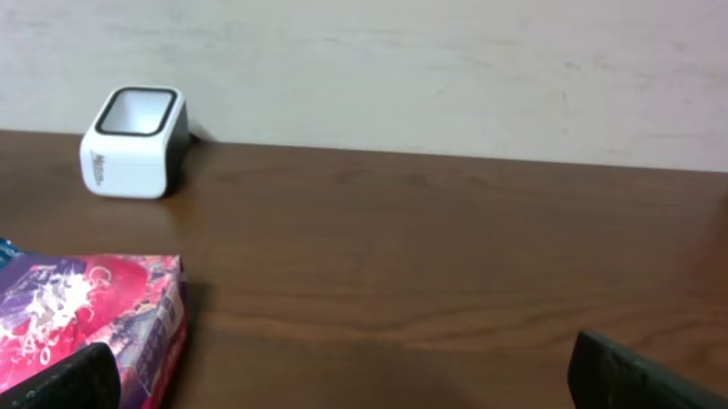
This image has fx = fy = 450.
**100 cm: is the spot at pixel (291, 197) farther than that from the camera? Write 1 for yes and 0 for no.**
0

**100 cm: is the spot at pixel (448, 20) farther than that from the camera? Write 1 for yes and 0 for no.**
0

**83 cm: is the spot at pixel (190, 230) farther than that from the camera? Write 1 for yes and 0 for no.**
0

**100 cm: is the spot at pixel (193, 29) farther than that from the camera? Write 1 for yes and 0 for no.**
0

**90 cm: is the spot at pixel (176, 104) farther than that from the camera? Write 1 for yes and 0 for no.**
0

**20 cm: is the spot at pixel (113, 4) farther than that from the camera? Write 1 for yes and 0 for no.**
1

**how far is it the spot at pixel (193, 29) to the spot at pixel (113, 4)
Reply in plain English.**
9.6 cm or so.

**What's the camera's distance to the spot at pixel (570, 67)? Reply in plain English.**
Its depth is about 56.4 cm.

